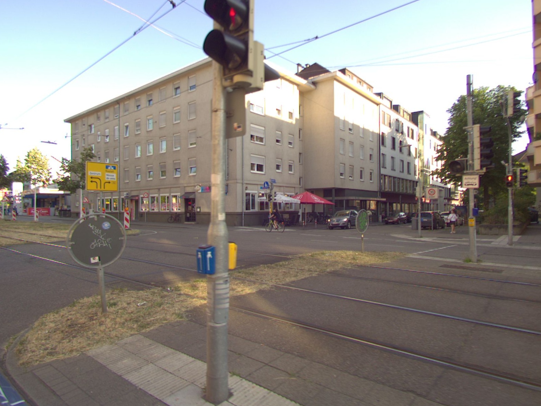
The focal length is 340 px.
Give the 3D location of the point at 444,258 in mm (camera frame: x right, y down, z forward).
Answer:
(5027, 1553, 10031)

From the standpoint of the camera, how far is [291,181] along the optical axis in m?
36.1

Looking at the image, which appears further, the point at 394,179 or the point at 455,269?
the point at 394,179

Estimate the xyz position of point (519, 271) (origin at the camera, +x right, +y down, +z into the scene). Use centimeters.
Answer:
(549, 147, 769)

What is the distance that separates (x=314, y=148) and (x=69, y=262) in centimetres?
3228

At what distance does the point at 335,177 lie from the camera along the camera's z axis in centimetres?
3721

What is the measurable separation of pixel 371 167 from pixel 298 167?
12.8 metres

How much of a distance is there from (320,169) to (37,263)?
32.0 meters

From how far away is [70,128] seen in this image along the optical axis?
51441mm

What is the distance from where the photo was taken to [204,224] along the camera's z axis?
106 ft

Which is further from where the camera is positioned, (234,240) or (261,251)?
(234,240)

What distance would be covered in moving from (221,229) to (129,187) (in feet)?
58.9

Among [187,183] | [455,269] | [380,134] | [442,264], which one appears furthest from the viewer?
[380,134]

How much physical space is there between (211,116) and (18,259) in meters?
9.97

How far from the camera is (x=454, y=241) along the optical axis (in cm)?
1787

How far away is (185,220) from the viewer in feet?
112

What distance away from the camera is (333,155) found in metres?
37.2

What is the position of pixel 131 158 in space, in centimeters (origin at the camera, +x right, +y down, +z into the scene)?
(-1658, -517, 4041)

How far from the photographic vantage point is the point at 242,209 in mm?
30045

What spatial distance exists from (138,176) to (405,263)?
126 feet

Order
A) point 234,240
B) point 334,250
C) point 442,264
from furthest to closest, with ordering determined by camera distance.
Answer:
point 234,240 > point 334,250 > point 442,264

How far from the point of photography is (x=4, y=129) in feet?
55.3

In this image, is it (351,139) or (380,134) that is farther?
(380,134)
